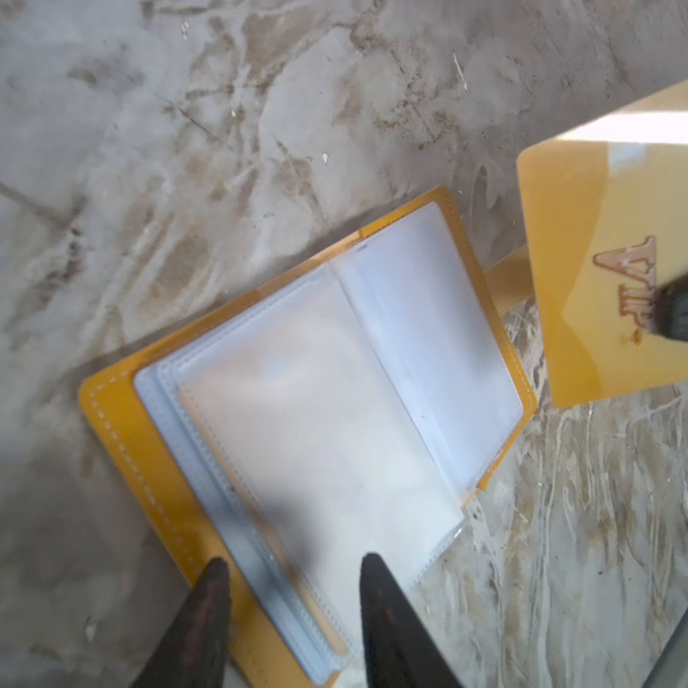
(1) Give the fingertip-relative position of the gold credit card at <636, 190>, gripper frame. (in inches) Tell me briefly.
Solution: 3.8 inches to the right, 3.1 inches up and 2.2 inches forward.
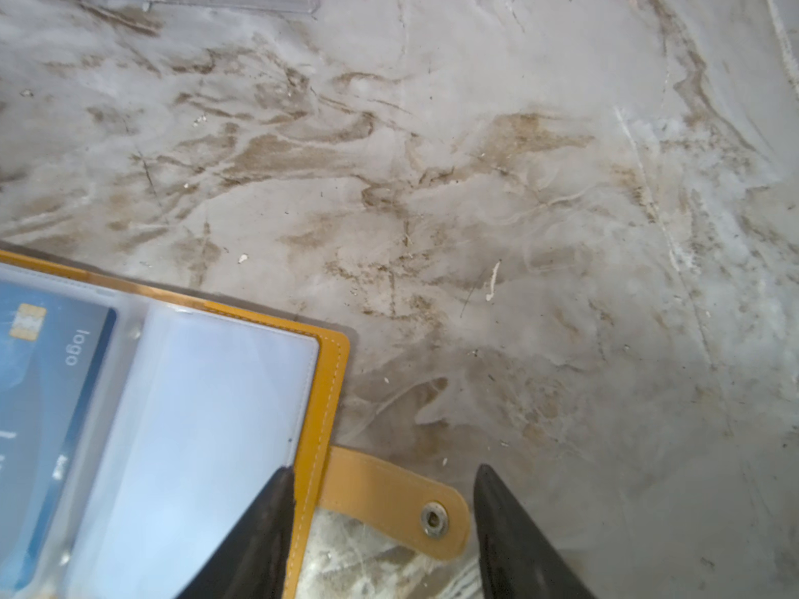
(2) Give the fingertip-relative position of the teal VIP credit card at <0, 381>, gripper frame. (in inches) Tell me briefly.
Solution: 5.0 inches to the left, 0.4 inches up and 1.1 inches forward.
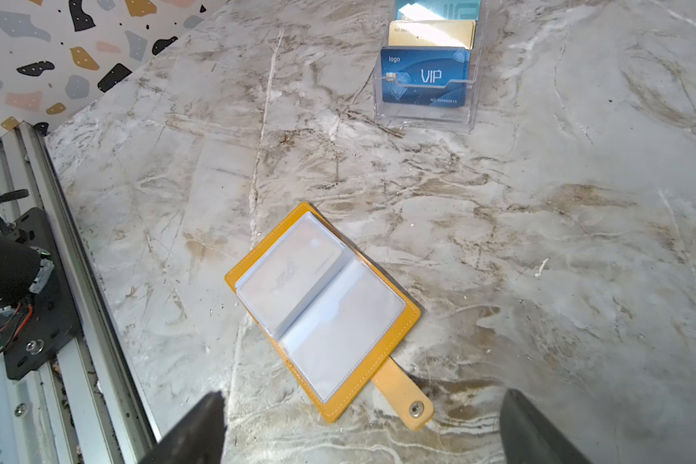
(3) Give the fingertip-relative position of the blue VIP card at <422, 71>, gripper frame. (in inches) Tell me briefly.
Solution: 2.6 inches to the right, 2.0 inches up and 12.2 inches forward.
